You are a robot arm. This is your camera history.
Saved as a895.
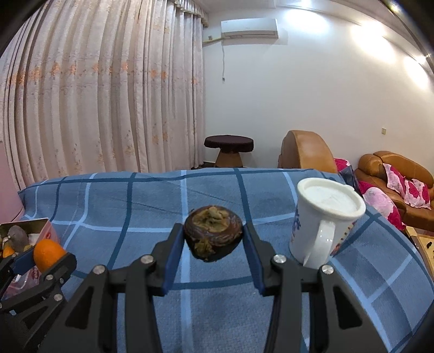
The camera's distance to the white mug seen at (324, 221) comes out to 14.2 cm.
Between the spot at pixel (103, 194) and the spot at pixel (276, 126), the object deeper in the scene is the spot at pixel (276, 126).
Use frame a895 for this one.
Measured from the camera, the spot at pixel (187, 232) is 11.2 cm away.
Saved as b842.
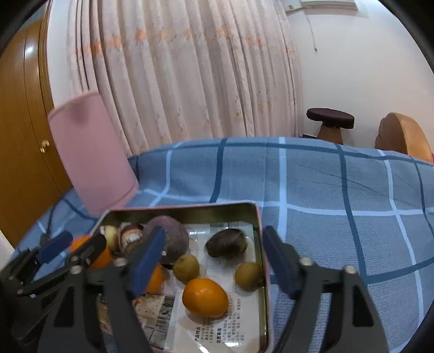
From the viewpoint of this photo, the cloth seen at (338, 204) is 19.0 cm away.
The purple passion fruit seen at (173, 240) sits 15.6 cm from the camera.
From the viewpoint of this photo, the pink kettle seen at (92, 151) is 22.7 cm away.
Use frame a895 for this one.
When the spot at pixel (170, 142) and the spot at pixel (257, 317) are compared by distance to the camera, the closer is the spot at pixel (257, 317).
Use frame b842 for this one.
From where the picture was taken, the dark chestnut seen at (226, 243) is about 15.2 cm away.
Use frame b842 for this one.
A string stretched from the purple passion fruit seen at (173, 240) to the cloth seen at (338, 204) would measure 22.8 cm.
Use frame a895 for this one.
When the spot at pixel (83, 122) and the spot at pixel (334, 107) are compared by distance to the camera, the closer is the spot at pixel (83, 122).
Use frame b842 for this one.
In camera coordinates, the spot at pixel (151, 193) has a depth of 30.6 cm.
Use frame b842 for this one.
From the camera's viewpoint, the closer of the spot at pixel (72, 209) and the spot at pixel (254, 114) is the spot at pixel (72, 209).
